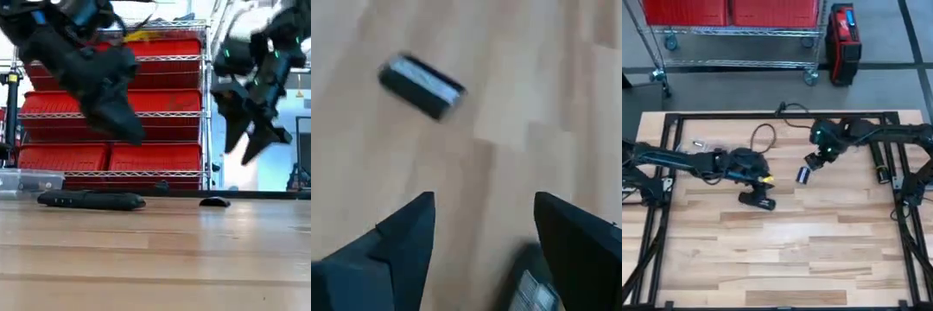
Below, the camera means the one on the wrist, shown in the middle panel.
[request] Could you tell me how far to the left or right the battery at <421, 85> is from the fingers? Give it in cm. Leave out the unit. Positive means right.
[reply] -4.4
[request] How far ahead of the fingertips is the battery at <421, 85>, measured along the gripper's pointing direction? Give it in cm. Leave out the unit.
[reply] 14.2
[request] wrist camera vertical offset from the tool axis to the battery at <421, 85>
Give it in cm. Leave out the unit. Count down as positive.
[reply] -3.3
